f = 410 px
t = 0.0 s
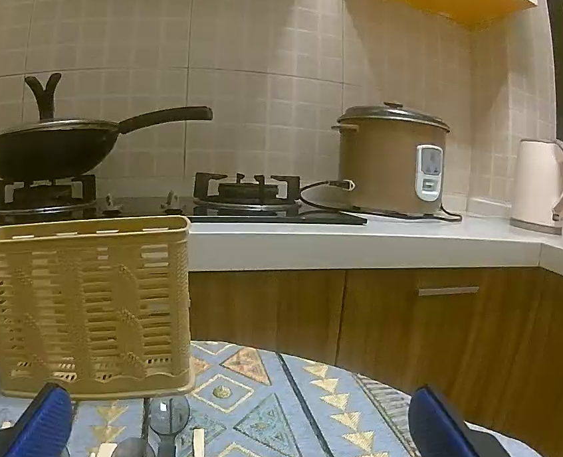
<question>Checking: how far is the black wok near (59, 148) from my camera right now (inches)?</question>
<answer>25.0 inches.</answer>
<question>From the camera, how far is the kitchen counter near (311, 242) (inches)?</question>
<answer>Approximately 21.9 inches.</answer>
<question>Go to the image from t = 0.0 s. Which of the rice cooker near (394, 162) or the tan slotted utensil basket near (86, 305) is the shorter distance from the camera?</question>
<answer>The tan slotted utensil basket is in front.</answer>
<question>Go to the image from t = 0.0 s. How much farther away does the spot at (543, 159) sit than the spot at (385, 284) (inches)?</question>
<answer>Estimated 10.6 inches.</answer>
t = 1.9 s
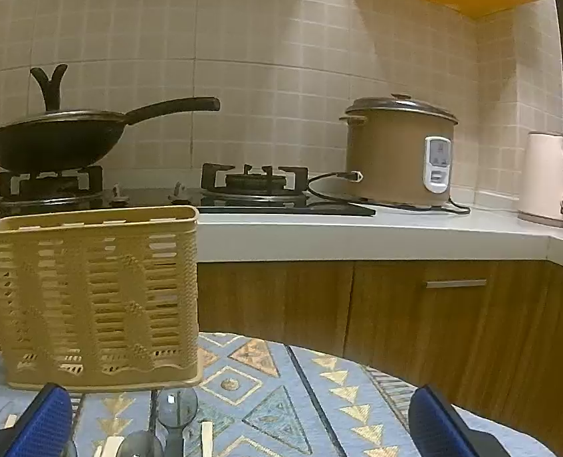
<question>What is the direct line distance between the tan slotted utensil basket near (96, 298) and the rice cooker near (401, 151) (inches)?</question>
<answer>I'd say 28.8 inches.</answer>
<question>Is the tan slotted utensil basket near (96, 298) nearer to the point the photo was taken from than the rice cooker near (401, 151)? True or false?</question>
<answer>true</answer>
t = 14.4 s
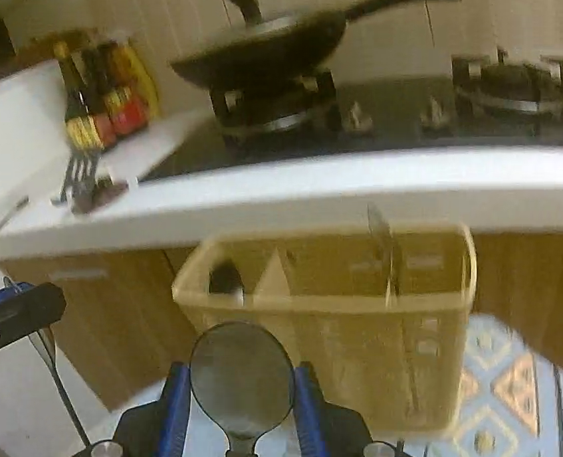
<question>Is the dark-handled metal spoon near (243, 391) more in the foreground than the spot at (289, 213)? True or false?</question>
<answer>true</answer>
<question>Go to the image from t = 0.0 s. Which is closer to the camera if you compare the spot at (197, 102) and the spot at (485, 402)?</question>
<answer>The spot at (485, 402) is the nearer one.</answer>
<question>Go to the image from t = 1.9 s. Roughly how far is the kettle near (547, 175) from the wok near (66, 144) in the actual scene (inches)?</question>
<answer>42.9 inches or so.</answer>
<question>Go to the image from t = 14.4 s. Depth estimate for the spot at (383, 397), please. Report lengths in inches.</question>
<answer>Roughly 10.0 inches from the viewpoint.</answer>
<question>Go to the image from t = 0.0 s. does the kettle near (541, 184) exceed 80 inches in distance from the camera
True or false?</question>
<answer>false</answer>
